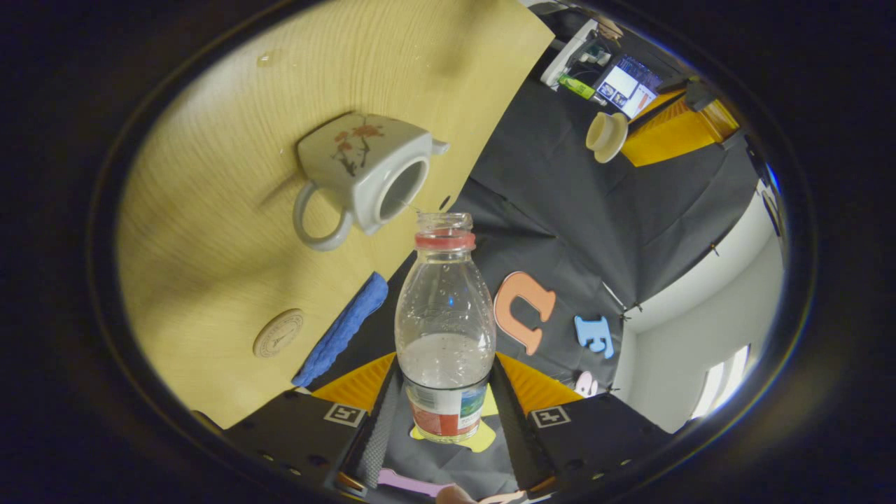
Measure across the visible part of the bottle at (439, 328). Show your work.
True span ≈ 5.1 cm
Edges: (395, 328), (495, 328)
Span in pixels = 495 − 395 = 100 px
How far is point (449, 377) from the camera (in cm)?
10.8
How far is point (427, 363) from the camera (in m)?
0.108
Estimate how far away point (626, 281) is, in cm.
98.8
